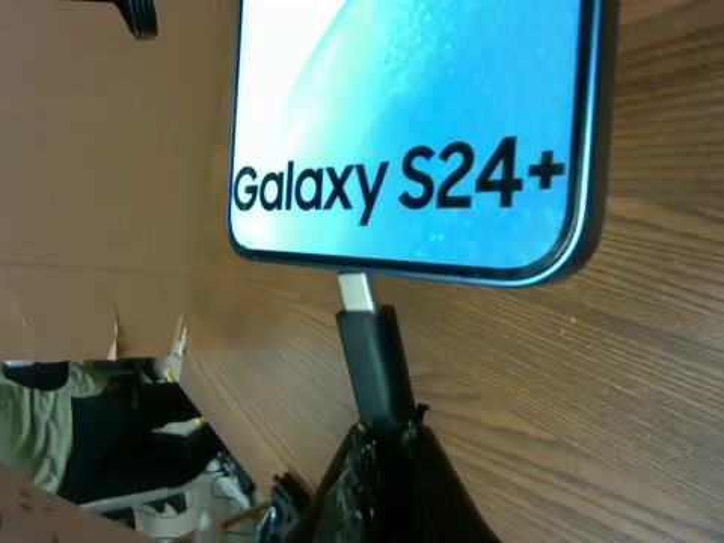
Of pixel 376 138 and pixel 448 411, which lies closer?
pixel 376 138

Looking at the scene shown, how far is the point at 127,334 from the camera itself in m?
0.85

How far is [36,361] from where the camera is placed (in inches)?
31.01

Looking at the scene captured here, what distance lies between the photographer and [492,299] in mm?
368

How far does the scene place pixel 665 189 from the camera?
27.2 centimetres

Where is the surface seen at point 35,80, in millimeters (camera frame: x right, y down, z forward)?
(-442, -260, 701)

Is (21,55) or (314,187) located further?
(21,55)

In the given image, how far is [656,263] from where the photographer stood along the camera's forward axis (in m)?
0.27

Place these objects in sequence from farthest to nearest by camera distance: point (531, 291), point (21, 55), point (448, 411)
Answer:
1. point (21, 55)
2. point (448, 411)
3. point (531, 291)

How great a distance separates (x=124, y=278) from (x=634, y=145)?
0.78 meters

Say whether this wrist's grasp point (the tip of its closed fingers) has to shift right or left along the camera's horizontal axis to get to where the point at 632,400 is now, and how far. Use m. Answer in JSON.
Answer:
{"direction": "right", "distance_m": 0.155}

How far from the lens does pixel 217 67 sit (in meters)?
0.84

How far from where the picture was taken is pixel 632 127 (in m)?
0.29

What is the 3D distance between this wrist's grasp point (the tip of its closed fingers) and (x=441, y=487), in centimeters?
3.0

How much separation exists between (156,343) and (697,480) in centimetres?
83.3

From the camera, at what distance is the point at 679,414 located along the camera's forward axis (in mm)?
259

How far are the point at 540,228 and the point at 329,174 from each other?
0.127ft

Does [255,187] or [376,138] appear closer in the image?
[376,138]

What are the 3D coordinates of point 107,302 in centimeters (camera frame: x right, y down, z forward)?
(-40.6, 5.0, 82.4)

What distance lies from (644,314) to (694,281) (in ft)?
0.11

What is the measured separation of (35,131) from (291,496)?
1.977ft

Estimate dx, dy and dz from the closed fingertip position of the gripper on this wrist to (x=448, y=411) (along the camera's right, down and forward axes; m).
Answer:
(0.064, 0.080, 0.302)

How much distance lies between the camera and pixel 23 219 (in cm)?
73.1

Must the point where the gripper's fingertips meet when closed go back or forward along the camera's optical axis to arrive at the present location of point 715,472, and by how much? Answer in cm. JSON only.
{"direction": "forward", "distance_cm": 14.8}

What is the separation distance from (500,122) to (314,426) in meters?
0.53

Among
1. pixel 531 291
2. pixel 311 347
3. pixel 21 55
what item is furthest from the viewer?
pixel 21 55

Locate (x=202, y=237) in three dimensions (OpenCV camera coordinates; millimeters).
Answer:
(-272, -59, 873)
